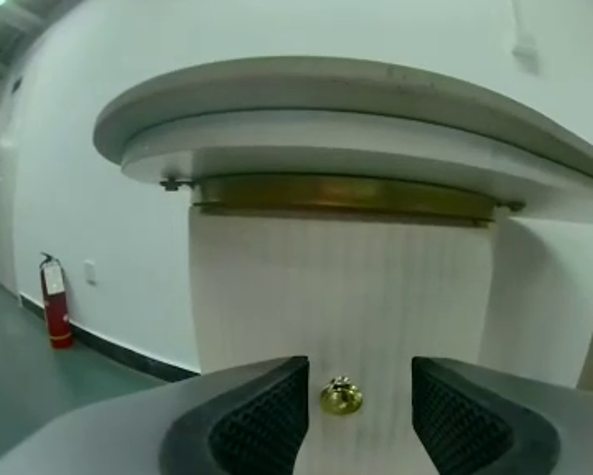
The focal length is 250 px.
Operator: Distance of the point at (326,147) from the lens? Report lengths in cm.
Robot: 10.0 centimeters
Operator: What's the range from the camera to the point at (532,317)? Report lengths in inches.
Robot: 20.9 inches
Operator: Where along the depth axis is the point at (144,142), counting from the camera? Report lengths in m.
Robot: 0.128 meters
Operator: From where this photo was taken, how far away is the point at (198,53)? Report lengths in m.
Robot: 0.828 meters
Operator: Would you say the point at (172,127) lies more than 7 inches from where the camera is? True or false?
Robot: false
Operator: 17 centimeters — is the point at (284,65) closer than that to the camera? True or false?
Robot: true
